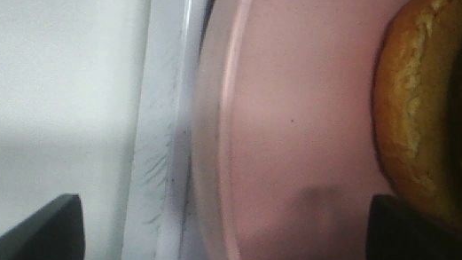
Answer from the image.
(1) Determine whether the burger at pixel (x=414, y=91) is positioned to the right of the gripper in the frame. Answer yes or no.
Solution: Yes
(2) How far would the fingers have to move in a straight line to touch the round pink plate at pixel (x=299, y=135)? Answer in cm. Use a full sentence.
Solution: The round pink plate at pixel (x=299, y=135) is located 5.6 cm from the end effector's fingertips.
(3) In the camera on the hand, the burger at pixel (x=414, y=91) is how much up or down from the gripper center line? Answer in cm. Use a full sentence.
Solution: In the wrist view, the vertical jog that puts the tool tip in line with the burger at pixel (x=414, y=91) is 1.7 cm up.
(4) Forward gap along the gripper's pointing direction between gripper tips and the burger at pixel (x=414, y=91)? Answer in cm. Use a full sentence.
Solution: The approach-axis offset between the TCP and the burger at pixel (x=414, y=91) is 6.3 cm.
